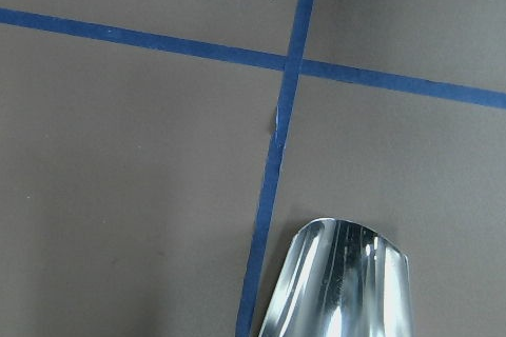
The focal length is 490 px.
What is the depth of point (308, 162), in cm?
31.9
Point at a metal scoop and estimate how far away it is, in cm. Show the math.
Location: (334, 322)
Endpoints: (264, 317), (411, 317)
Size in the image = 411 − 264 = 147 px
Actual size ≈ 9.3 cm
Depth = focal length × actual size ÷ size in the image = 490 × 9.3 ÷ 147 = 31.0 cm
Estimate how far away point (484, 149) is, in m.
0.313
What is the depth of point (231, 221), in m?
0.322
